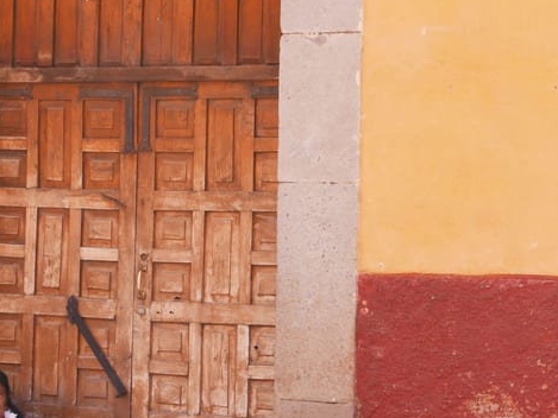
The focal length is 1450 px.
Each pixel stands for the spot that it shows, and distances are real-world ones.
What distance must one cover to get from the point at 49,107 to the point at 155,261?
2.97 ft

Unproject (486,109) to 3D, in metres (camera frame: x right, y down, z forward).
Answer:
(0.83, -0.40, 5.86)

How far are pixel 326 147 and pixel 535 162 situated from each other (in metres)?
0.86

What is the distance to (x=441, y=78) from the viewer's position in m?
5.92

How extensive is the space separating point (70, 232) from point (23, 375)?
2.39ft

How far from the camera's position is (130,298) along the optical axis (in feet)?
21.7

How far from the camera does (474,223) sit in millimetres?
5872

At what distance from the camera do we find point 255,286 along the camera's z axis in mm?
6447

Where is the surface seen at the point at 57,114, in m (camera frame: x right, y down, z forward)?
(-1.03, -0.44, 6.75)

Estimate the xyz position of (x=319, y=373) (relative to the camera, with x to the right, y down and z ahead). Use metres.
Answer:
(0.17, 0.69, 6.05)

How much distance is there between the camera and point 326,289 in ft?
19.8

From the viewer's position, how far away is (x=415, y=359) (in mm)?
5930

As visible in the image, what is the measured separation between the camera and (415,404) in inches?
233

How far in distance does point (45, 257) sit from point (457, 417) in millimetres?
2108

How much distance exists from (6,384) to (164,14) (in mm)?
1839

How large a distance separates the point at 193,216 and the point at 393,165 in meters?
1.03

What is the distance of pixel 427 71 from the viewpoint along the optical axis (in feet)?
19.5

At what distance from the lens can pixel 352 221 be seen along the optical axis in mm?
6009
